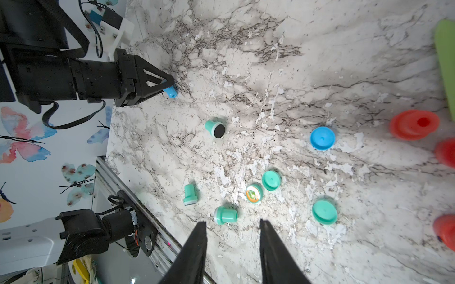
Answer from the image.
**Determine if the matching round blue plastic cap at [322, 138] is positioned left of the end effector.**
no

**What up/down adjustment of the end effector, in its own frame, centers it on the matching round blue plastic cap at [322, 138] (mm)? No need to be exact. Don't use digits.**
up by four millimetres

**Along the line the hand is pointing, how far ahead of the fingertips does the matching round blue plastic cap at [322, 138] lie (mm)? No need to be exact. Don't use digits.**
one hundred thirteen millimetres

